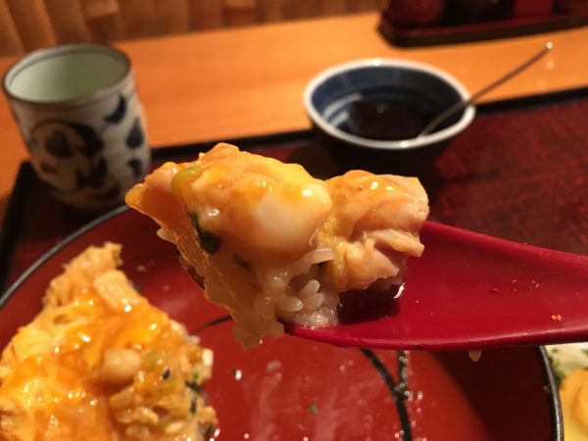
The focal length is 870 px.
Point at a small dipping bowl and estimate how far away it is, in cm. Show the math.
Position in the image: (386, 113)
Endpoints: (304, 105), (472, 119)
Size in the image = sqrt((472 - 304)^2 + (119 - 105)^2) = 169 px
True size ≈ 10.9 cm
Distance from the camera = focal length * true size / size in the image = 870 * 10.9 / 169 = 56.1 cm
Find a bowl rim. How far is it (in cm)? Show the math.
Position in the image: (387, 64)
Endpoints: (303, 97), (473, 111)
Size in the image = sqrt((473 - 303)^2 + (111 - 97)^2) = 171 px
True size ≈ 10.5 cm
Distance from the camera = focal length * true size / size in the image = 870 * 10.5 / 171 = 53.4 cm
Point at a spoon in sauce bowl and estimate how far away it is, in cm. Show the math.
Position in the image: (483, 91)
Endpoints: (416, 136), (553, 45)
Size in the image = sqrt((553 - 416)^2 + (136 - 45)^2) = 164 px
True size ≈ 10.3 cm
Distance from the camera = focal length * true size / size in the image = 870 * 10.3 / 164 = 54.6 cm
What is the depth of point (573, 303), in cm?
38.3
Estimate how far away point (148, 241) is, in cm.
51.7
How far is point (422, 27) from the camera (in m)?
0.711
